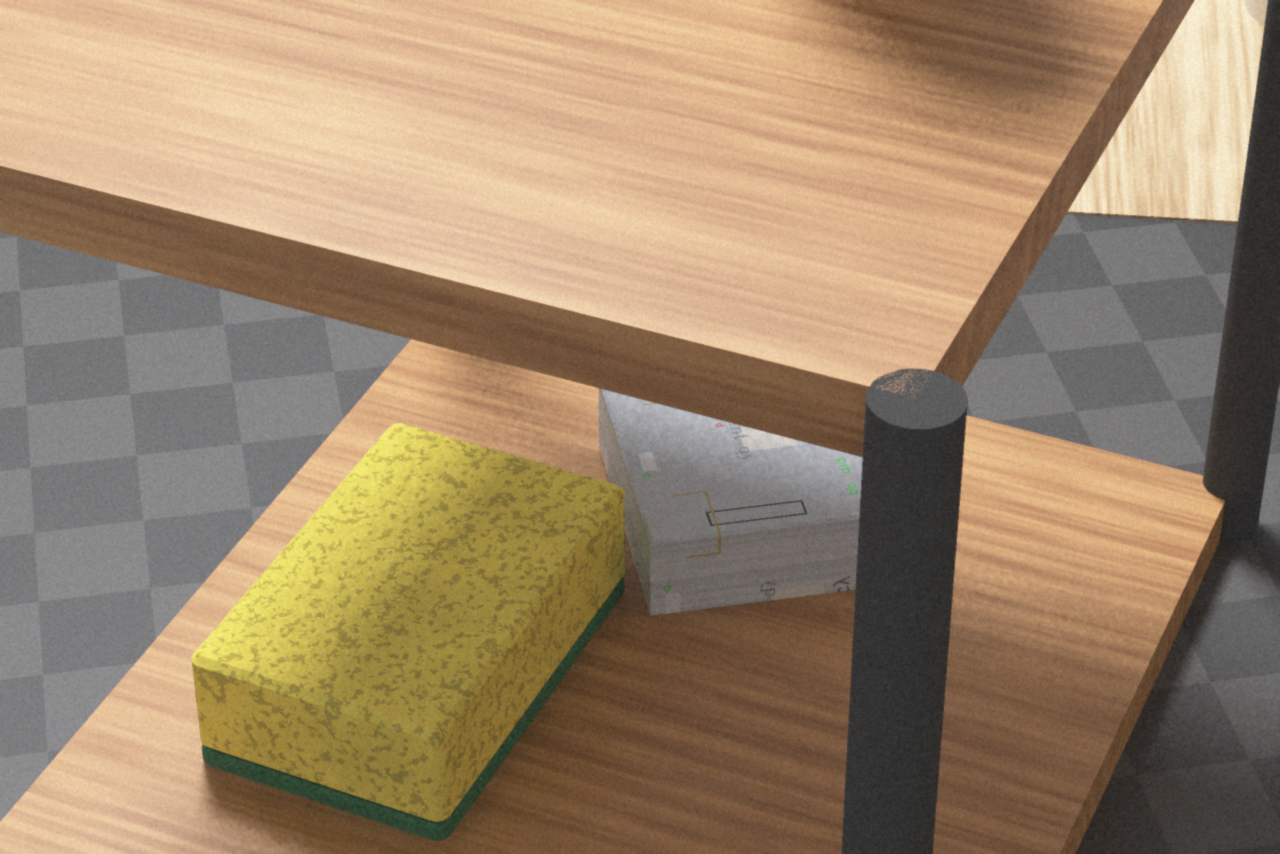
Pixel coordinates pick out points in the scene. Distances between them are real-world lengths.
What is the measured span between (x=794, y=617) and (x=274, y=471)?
180 mm

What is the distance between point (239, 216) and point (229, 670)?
0.24 metres

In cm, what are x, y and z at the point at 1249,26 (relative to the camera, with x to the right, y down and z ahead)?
(22.9, -15.0, 119.1)

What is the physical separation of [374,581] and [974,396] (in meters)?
0.24

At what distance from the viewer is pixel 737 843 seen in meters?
0.82

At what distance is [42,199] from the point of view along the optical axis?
0.63 m

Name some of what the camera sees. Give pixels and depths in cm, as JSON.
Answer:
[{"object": "sponge", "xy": [411, 630], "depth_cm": 83.4}]

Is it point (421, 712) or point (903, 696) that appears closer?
point (903, 696)

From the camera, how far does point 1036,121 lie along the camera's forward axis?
638mm

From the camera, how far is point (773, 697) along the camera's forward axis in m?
0.87

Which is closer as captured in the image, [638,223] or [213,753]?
[638,223]

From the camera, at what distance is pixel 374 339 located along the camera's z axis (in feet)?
3.39

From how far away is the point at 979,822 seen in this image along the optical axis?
0.83 metres

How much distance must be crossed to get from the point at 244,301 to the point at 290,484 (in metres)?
0.12

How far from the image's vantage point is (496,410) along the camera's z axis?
975mm

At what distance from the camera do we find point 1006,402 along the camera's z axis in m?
1.00

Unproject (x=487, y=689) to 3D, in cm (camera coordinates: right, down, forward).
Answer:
(-4.0, 6.8, 82.4)

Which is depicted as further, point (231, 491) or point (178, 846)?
point (231, 491)
